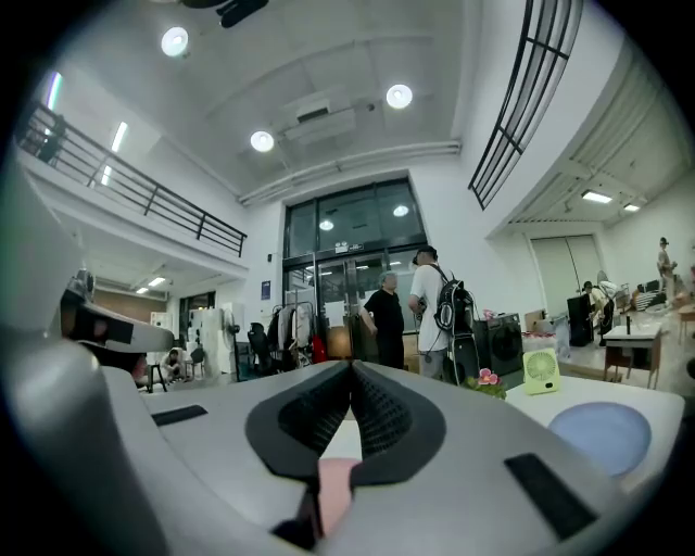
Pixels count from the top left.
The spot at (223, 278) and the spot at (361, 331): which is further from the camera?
The spot at (223, 278).
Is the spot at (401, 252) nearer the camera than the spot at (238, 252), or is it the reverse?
The spot at (401, 252).
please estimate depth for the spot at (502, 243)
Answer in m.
2.93 metres.
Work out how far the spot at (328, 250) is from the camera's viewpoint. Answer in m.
4.13 metres.
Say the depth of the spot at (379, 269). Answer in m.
3.79 metres.
